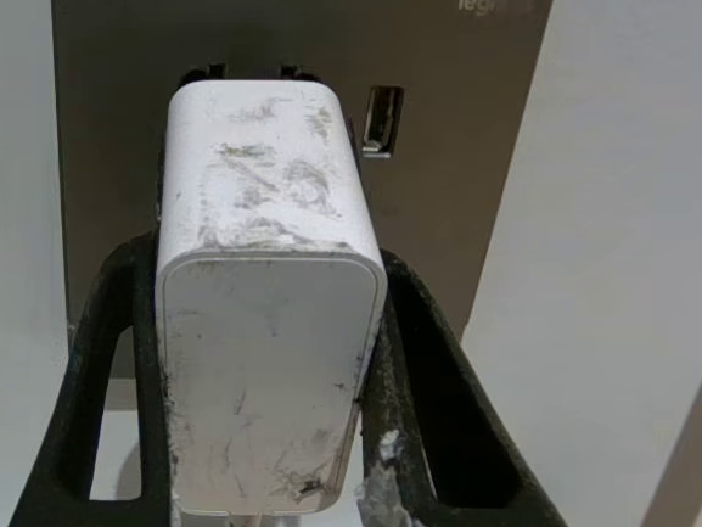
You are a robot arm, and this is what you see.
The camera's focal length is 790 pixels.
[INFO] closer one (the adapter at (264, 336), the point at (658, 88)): The adapter at (264, 336)
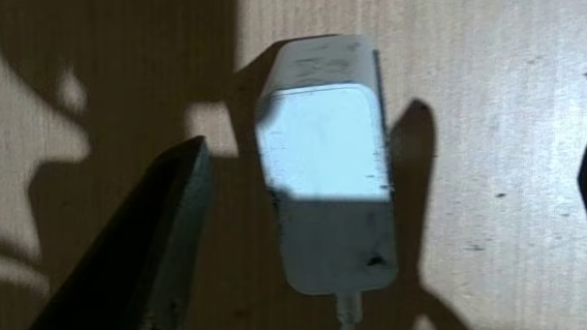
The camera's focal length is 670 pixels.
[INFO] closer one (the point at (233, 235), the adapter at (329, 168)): The adapter at (329, 168)
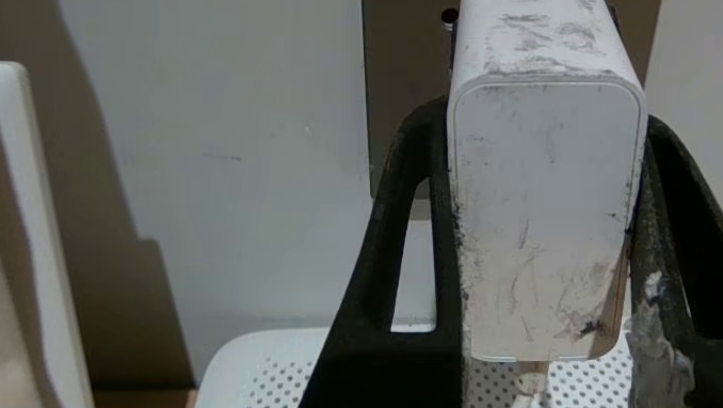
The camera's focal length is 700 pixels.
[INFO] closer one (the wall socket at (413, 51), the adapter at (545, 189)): The adapter
